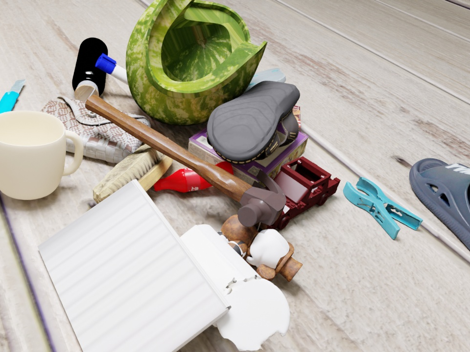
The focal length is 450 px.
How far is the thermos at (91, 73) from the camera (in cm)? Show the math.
Opposite edges: (95, 37), (83, 102)
Real size across the view ≈ 12.8 cm
Size in the image = √((95 - 83)² + (102 - 37)²) = 66 px
Distance from the camera = focal length · real size / size in the image = 450 · 12.8 / 66 = 87.3 cm
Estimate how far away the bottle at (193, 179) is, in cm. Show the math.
Opposite edges: (153, 186), (233, 171)
Real size across the view ≈ 12.1 cm
Size in the image = √((233 - 153)² + (186 - 171)²) = 81 px
Distance from the camera = focal length · real size / size in the image = 450 · 12.1 / 81 = 67.2 cm
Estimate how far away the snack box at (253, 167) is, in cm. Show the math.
Opposite edges: (187, 148), (303, 152)
Real size across the view ≈ 19.4 cm
Size in the image = √((303 - 187)² + (152 - 148)²) = 116 px
Distance from the camera = focal length · real size / size in the image = 450 · 19.4 / 116 = 75.3 cm
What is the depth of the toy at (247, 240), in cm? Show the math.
Opposite edges: (220, 230), (298, 271)
Real size across the view ≈ 11.1 cm
Size in the image = √((298 - 220)² + (271 - 230)²) = 88 px
Distance from the camera = focal length · real size / size in the image = 450 · 11.1 / 88 = 56.8 cm
